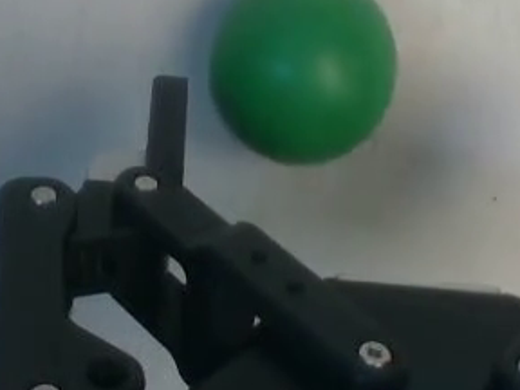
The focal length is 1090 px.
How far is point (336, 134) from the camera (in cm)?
24.1
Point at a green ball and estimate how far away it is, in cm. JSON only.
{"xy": [302, 71], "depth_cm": 23.2}
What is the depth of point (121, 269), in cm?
18.1
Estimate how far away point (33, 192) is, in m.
0.180
